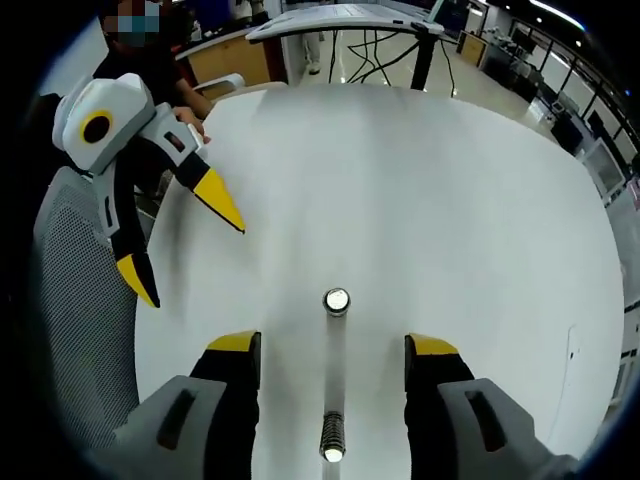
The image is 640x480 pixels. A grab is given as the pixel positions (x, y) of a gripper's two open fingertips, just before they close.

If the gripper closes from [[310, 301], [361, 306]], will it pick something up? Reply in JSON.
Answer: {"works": true}

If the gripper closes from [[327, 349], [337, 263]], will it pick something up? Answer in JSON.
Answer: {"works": true}

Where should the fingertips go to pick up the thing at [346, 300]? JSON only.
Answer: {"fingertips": [[308, 305], [363, 306]]}

